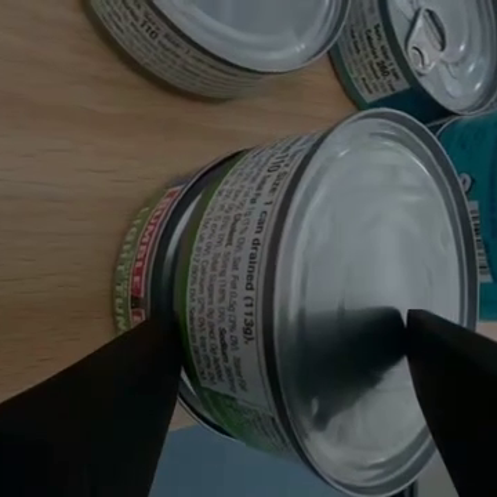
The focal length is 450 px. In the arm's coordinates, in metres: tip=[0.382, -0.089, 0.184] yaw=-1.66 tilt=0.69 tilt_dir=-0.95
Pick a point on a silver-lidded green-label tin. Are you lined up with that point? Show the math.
Silver-lidded green-label tin: pixel (336, 282)
Spot straight below the gripper: (292, 326)
Gap right in the picture: about -0.003 m
Gap up in the picture: about 0.011 m
Picture right, in the arm's axes = (cos(yaw), sin(yaw)) = (cos(-1.66), sin(-1.66)) = (-0.089, -0.996)
Picture up, in the arm's axes = (-sin(yaw), cos(yaw)) = (0.996, -0.089)
Move = gap right * picture right + gap up * picture up = -0.003 * (-0.089, -0.996) + 0.011 * (0.996, -0.089) = (0.011, 0.002) m
Goal = tip + move = (0.382, -0.089) + (0.011, 0.002) = (0.393, -0.087) m
Distance to move = sqrt(0.011^2 + 0.002^2) = 0.011 m
Lined up (within 0.02 m)? 0.011 < 0.02, so yes
